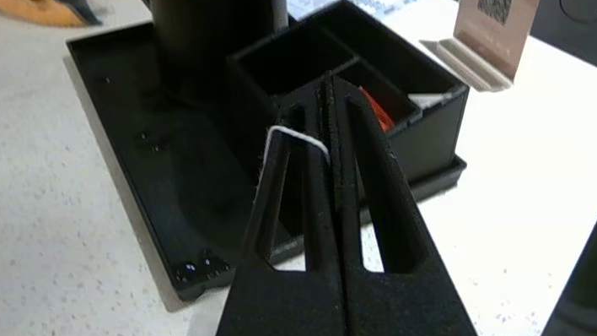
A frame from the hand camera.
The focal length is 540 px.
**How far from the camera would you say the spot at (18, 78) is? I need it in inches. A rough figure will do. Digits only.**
22

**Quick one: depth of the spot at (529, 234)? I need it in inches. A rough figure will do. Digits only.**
16

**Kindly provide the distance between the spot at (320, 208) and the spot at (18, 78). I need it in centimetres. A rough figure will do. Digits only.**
58

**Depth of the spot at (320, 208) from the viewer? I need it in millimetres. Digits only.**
92

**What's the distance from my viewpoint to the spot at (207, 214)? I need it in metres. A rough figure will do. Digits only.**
0.41

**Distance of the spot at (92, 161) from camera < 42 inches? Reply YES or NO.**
YES

